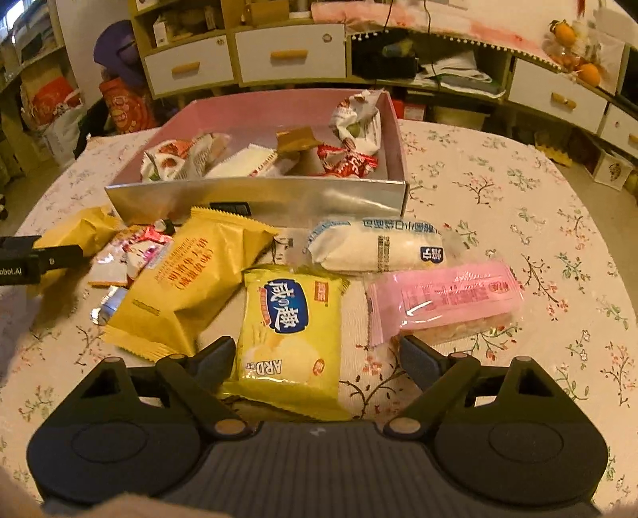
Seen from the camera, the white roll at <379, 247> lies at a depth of 18 centimeters.
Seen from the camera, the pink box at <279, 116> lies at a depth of 33 centimeters.
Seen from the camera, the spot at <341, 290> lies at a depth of 18 centimeters.
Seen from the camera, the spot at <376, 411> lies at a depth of 14 centimeters.
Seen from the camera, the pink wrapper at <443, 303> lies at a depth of 15 centimeters.
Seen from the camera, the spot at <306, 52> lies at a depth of 77 centimeters.
